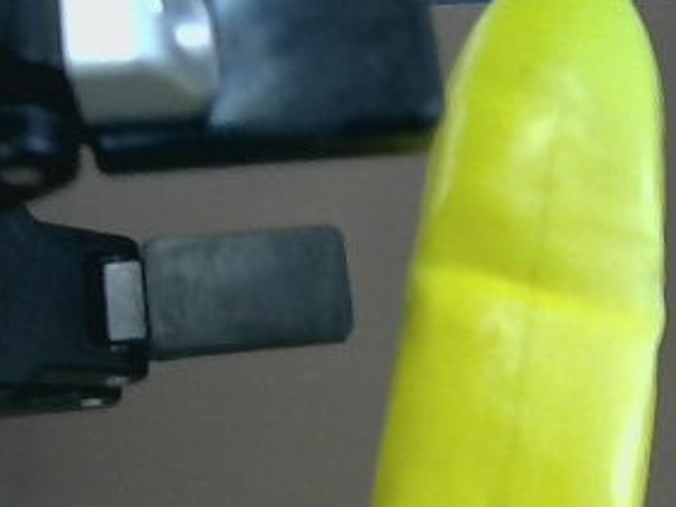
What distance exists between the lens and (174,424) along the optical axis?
0.510m

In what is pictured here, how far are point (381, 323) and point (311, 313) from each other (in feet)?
0.692

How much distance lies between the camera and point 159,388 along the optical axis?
1.698 feet

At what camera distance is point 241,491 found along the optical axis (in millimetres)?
485

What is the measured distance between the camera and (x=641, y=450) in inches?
4.90

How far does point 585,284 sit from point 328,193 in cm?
36.5

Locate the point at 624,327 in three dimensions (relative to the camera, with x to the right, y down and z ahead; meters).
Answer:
(0.032, 0.008, 0.125)

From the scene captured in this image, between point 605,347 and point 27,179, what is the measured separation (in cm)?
7.6

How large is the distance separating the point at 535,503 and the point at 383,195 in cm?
35.7

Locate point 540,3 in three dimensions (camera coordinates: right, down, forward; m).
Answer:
(0.026, -0.032, 0.143)

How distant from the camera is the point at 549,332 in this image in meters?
0.123

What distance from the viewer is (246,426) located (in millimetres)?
489

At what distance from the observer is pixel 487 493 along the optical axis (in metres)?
0.121

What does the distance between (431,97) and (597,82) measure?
3.1 centimetres

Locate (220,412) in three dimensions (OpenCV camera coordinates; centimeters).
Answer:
(-5.3, 7.2, 49.7)

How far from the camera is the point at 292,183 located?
49.8 centimetres

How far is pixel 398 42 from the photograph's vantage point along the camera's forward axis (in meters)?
0.159
